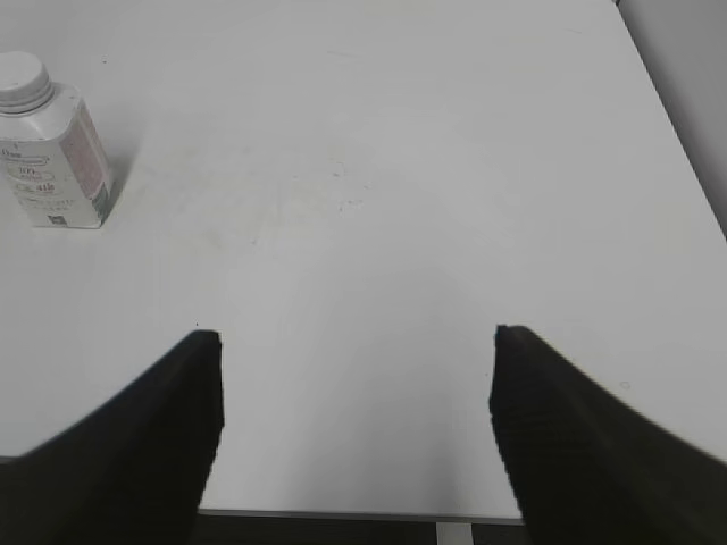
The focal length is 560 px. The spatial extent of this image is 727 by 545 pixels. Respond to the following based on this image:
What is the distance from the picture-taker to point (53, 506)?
0.062 meters

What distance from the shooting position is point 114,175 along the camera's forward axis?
0.462m

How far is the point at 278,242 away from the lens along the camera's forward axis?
0.430 m

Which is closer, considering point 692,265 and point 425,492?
point 425,492

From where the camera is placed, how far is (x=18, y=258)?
40.8 centimetres

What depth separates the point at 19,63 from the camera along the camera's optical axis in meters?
0.349

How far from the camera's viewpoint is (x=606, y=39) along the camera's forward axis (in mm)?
625

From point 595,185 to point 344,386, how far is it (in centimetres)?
28.6

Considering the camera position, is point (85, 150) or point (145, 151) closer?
point (85, 150)

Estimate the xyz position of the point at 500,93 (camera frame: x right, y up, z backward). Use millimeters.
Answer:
(133, 157, -556)

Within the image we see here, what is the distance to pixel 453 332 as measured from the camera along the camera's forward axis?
1.282 ft

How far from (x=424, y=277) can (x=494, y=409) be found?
0.978 feet

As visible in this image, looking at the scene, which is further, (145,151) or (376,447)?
(145,151)

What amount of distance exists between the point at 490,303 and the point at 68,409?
0.936 feet

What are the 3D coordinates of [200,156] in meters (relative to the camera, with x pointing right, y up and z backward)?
(-0.142, 0.082, -0.481)

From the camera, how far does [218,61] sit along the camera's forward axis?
560mm

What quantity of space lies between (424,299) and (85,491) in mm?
349

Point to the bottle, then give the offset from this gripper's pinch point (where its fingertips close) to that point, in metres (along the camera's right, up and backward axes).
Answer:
[55,153], offset (-0.202, 0.090, -0.246)
